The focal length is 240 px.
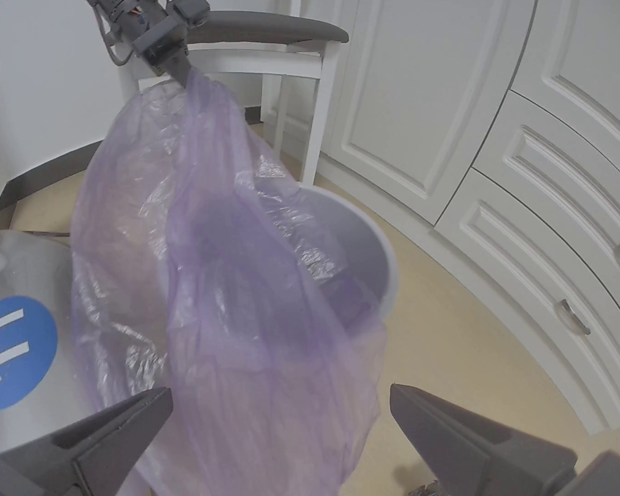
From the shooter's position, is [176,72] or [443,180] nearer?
[176,72]

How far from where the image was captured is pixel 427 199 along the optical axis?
581mm

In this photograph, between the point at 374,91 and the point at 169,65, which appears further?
the point at 374,91

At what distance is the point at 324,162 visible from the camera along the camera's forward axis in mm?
808

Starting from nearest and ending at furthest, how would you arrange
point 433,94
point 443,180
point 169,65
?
point 169,65 → point 433,94 → point 443,180

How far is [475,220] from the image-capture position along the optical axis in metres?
0.505

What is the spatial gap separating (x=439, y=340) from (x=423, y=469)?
25.6 cm

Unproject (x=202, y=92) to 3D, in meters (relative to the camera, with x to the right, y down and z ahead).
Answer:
(-0.104, -0.163, 0.205)

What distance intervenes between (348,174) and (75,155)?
1025 mm

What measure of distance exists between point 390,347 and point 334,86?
69.7cm

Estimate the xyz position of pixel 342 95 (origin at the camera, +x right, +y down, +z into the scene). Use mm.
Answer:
(103, -439, 632)

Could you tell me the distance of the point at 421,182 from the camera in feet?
1.897

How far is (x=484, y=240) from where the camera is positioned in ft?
1.645

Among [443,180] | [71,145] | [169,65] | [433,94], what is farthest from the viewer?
[71,145]

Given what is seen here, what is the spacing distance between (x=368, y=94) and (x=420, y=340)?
60.5 cm

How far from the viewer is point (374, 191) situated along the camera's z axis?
70.2 cm

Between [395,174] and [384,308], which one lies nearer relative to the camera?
[384,308]

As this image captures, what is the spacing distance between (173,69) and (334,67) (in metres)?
0.280

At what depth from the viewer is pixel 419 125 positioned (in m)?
0.520

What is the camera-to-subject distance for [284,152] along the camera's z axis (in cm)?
93.5

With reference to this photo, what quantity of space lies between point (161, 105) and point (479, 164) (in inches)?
22.66

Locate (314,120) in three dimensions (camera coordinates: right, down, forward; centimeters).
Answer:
(1.3, -24.2, 42.9)

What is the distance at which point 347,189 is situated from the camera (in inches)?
30.79
